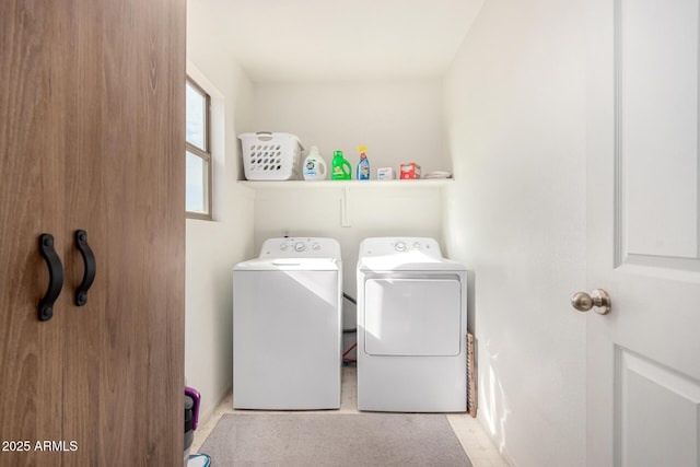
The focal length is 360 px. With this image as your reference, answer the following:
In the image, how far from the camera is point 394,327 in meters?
2.23

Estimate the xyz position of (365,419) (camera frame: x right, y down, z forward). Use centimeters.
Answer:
(9, 111, 216)

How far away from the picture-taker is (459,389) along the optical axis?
2.22 meters

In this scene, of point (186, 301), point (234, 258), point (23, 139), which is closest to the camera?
point (23, 139)

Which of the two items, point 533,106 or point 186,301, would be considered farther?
point 186,301

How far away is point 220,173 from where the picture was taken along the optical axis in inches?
94.1

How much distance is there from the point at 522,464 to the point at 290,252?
6.31 feet

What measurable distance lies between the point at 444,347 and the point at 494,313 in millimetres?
465

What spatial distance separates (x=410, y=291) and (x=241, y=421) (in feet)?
4.15

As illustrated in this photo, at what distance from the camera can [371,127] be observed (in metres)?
3.09

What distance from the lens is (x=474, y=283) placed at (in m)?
2.27

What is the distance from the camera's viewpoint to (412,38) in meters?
2.39

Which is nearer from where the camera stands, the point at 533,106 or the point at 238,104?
the point at 533,106

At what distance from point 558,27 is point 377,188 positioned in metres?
1.86

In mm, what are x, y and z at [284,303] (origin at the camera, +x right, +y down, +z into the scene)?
(-402, 433, 2236)

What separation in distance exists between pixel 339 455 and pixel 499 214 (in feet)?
4.75

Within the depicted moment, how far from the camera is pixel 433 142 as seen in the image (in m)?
3.08

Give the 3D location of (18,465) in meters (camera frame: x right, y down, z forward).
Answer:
(-0.46, 0.32, 0.50)

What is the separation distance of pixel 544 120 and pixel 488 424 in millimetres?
1581

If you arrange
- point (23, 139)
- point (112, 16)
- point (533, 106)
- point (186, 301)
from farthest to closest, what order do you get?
point (186, 301), point (533, 106), point (112, 16), point (23, 139)

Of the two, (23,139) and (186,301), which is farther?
(186,301)

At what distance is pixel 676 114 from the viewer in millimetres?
670

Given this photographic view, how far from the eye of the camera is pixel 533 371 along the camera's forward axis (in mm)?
1442
